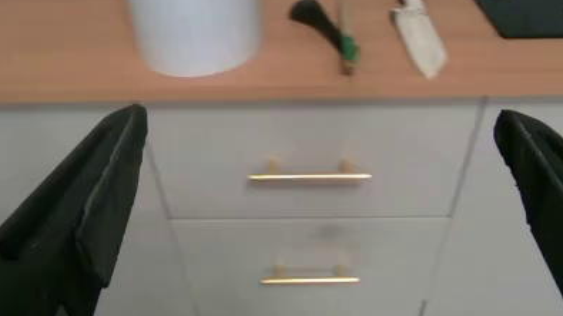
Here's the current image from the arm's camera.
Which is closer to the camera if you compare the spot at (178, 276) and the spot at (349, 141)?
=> Going with the spot at (349, 141).
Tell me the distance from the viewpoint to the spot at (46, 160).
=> The spot at (46, 160) sits about 57.5 centimetres away.
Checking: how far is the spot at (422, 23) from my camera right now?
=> 54.1 centimetres, roughly.
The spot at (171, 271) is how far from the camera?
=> Somewhere near 75.2 centimetres.
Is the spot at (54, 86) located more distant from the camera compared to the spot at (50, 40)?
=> no
